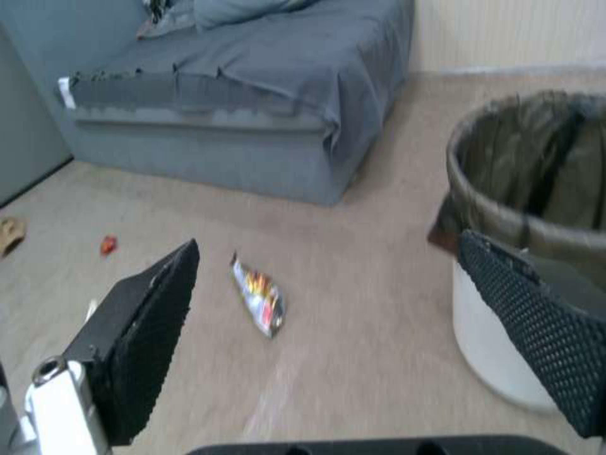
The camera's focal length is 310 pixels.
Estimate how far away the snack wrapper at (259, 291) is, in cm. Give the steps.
Real size: about 7.0 cm
Endpoints: (243, 299), (275, 284)
Apparent size = sqrt((275 - 243)^2 + (299 - 284)^2) = 35 px
Depth = focal length * real size / apparent size = 310 * 7.0 / 35 = 62.0 cm
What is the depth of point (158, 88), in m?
0.931
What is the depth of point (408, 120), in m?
1.083
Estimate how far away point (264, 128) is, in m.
0.792
